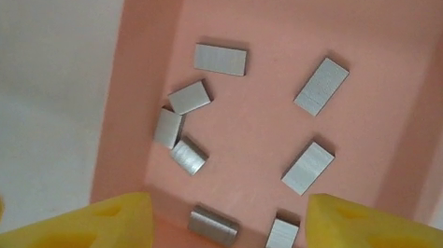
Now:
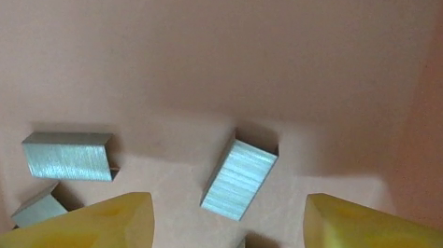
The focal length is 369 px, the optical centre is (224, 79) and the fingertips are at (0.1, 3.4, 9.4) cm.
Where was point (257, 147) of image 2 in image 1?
[338, 64]
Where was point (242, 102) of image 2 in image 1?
[334, 37]
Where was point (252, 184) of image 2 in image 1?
[330, 89]
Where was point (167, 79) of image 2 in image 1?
[292, 19]
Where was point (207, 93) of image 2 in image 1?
[314, 29]
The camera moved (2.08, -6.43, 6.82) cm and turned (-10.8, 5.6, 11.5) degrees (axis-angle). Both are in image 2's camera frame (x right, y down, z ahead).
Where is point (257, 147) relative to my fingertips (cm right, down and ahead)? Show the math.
Same point in image 1: (338, 64)
Lens distortion: small
Without the rotation = (338, 64) rotated by (10.8, -5.6, -11.5) degrees = (290, -25)
Disparity in y = -25 - 147 = -172 px
Pixels from centre = -25 - 79 = -104 px
Depth = (focal length · move down - pixels from centre · move ahead) / disparity = (369 · (-6.43) - (-104) · 6.82) / (-172) = (-2372.67 - (-709.28)) / (-172) = -1663.39 / (-172) = 9.7 cm
Right of the camera = (x - centre x) · depth / focal length = (257 - 224) · 9.7 / 369 = 0.9 cm
Down from the camera = (y - centre y) · depth / focal length = (147 - 79) · 9.7 / 369 = 1.8 cm
Offset = (right, down, depth) - fingertips = (0.9, 1.8, 9.7) - (0.1, 3.4, 9.4) = (0.8, -1.6, 0.3) cm
Would the fingertips close on that exact spot? maybe
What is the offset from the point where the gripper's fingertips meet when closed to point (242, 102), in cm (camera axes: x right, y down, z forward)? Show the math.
Same point in image 1: (334, 37)
Lens distortion: small
Without the rotation = (334, 37) rotated by (10.8, -5.6, -11.5) degrees = (282, -52)
Disparity in y = -52 - 102 = -154 px
Pixels from centre = -52 - 79 = -131 px
Depth = (focal length · move down - pixels from centre · move ahead) / disparity = (369 · (-6.43) - (-131) · 6.82) / (-154) = (-2372.67 - (-893.42)) / (-154) = -1479.25 / (-154) = 9.6 cm
Right of the camera = (x - centre x) · depth / focal length = (242 - 224) · 9.6 / 369 = 0.5 cm
Down from the camera = (y - centre y) · depth / focal length = (102 - 79) · 9.6 / 369 = 0.6 cm
Offset = (right, down, depth) - fingertips = (0.5, 0.6, 9.6) - (0.1, 3.4, 9.4) = (0.4, -2.8, 0.2) cm
Would the fingertips close on that exact spot? no
